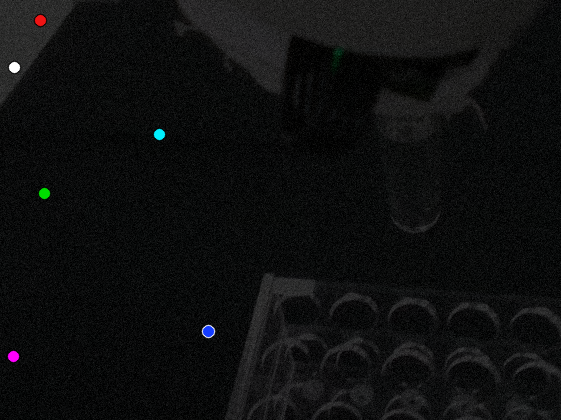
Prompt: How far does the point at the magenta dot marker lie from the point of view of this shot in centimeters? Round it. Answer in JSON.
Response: {"answer_cm": 38}

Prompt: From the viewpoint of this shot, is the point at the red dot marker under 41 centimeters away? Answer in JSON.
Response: {"answer": false}

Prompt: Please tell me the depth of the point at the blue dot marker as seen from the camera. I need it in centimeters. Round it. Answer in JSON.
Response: {"answer_cm": 37}

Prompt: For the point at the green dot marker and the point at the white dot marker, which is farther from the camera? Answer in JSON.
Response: {"answer": "point at the white dot marker"}

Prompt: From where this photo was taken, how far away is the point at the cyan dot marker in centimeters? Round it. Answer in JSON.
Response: {"answer_cm": 49}

